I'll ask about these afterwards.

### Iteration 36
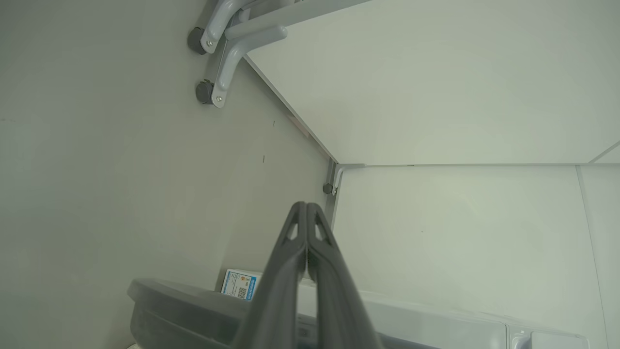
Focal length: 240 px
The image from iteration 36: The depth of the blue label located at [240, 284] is sixty-three centimetres.

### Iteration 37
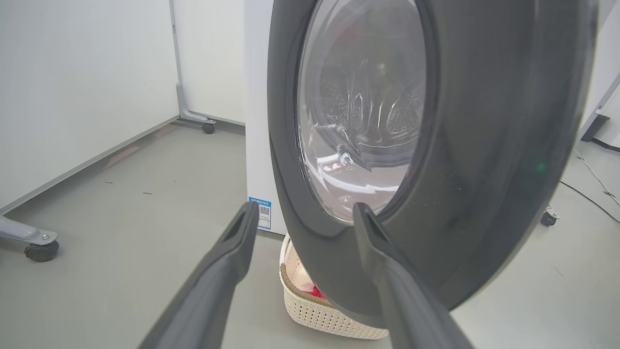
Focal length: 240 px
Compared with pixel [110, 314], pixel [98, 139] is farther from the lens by thirty-five centimetres.
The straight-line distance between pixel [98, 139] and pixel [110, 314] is sixty-three centimetres.

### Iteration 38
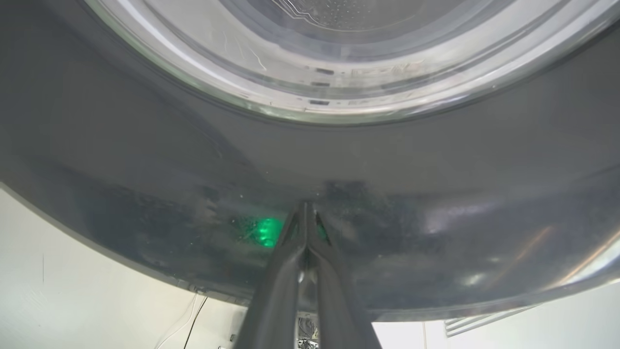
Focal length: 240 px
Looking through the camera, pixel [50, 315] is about forty-one centimetres away.

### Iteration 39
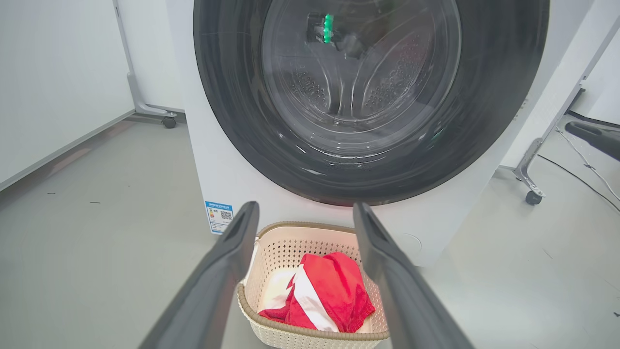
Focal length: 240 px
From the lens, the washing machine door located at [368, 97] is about forty-one centimetres away.
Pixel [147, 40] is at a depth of eighty-nine centimetres.

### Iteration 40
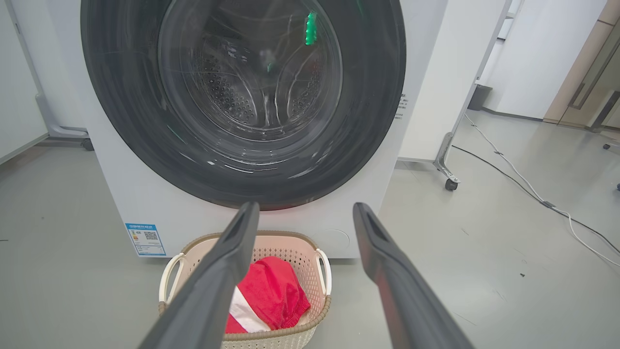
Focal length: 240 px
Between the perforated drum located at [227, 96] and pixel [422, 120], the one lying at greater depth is pixel [422, 120].
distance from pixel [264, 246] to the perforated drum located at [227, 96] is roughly thirty-two centimetres
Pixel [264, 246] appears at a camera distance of fifty-three centimetres.
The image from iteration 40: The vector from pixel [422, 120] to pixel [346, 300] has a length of eighty-two centimetres.
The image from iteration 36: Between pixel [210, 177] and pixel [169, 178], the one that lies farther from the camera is pixel [210, 177].
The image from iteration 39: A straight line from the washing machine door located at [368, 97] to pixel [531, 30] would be twenty-two centimetres long.
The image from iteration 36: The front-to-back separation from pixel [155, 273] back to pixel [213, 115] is nineteen centimetres.
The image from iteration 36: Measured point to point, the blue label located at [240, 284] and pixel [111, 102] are fifty-one centimetres apart.
